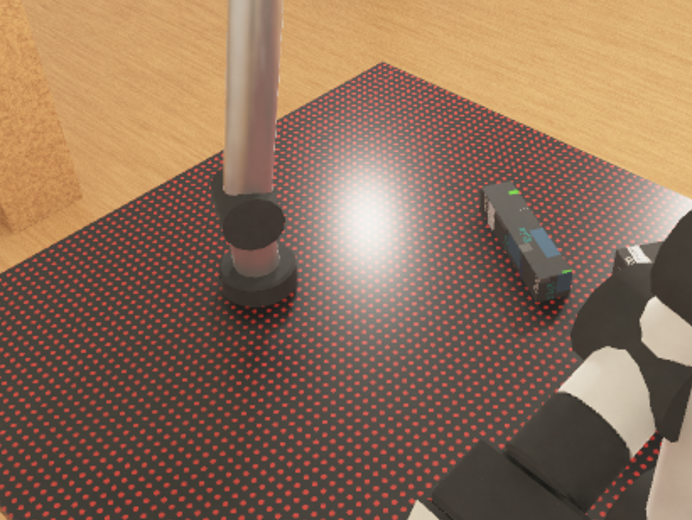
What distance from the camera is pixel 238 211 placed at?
106.0cm

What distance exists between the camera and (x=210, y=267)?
121.7 cm

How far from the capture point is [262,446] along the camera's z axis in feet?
3.259

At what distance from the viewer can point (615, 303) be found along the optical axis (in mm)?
596

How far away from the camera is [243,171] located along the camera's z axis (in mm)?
1045

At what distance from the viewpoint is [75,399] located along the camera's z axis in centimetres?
106.2

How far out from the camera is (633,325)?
582mm

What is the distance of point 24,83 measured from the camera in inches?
99.58

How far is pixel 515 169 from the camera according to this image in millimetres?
1339
